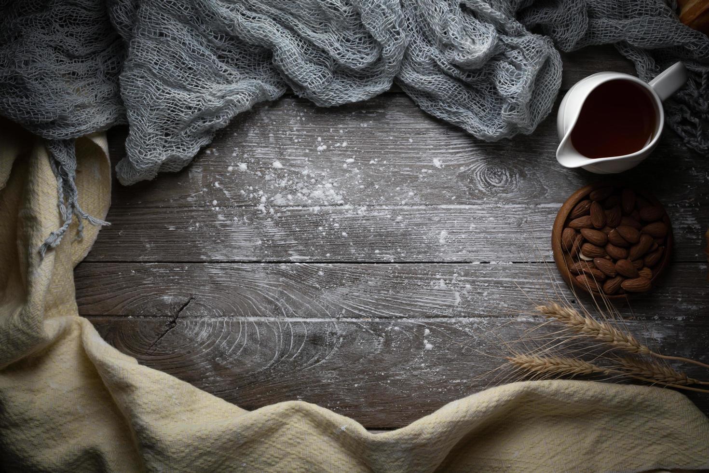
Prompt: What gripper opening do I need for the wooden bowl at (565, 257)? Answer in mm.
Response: Looks like 110 mm.

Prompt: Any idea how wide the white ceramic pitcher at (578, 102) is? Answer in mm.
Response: Best guess: 85 mm.

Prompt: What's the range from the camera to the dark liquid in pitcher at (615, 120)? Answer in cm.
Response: Around 47.5 cm.

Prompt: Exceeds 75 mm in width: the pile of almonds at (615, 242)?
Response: Yep

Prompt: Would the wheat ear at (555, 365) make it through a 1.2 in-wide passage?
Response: Yep

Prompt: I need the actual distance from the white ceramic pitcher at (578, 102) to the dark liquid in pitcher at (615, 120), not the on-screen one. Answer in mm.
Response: approx 47 mm

